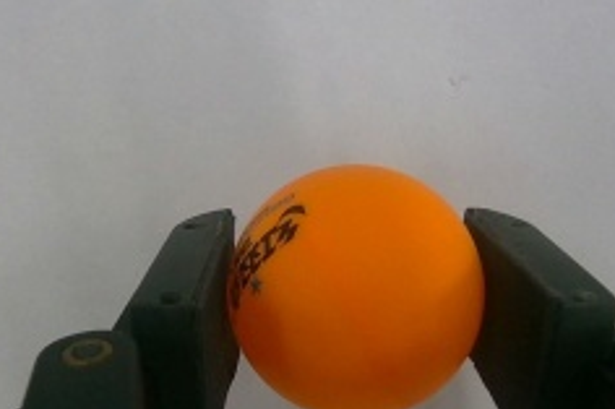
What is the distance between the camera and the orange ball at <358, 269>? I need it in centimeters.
8.0 centimeters.

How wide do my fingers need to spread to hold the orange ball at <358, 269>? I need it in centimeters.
That'd be about 3.9 centimeters.

